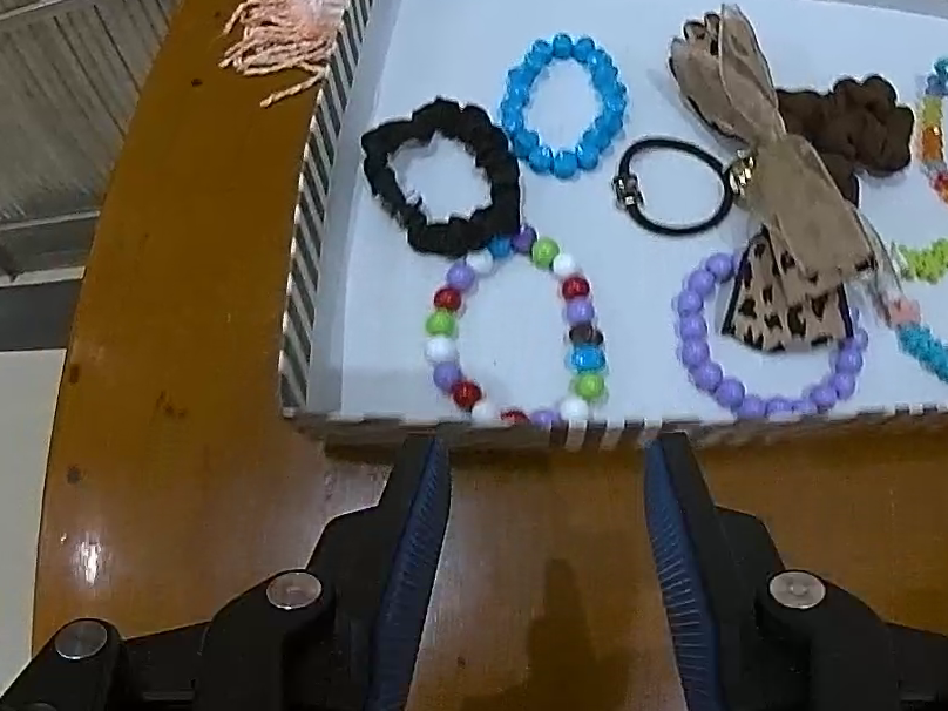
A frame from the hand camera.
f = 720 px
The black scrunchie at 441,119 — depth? 27.4 cm.
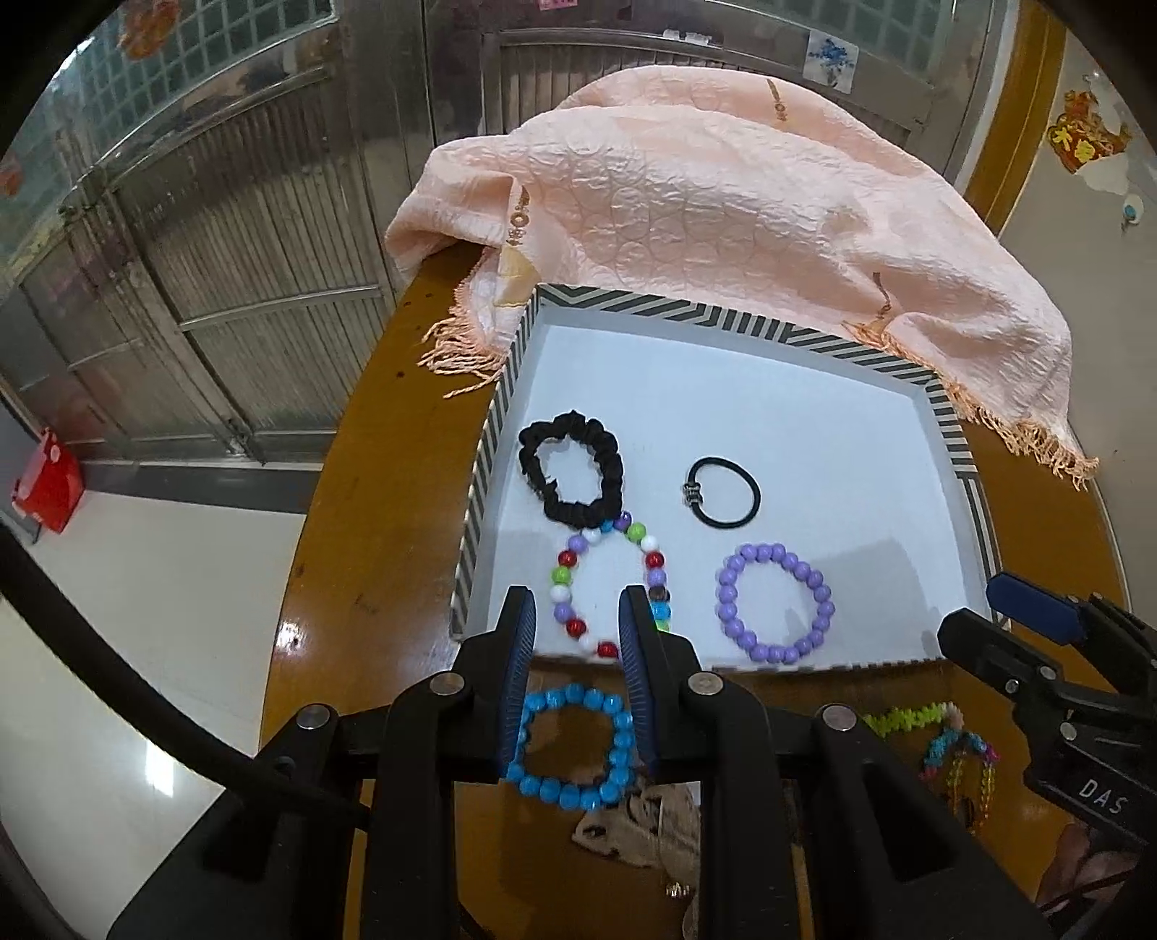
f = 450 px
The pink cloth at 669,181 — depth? 26.0 cm.
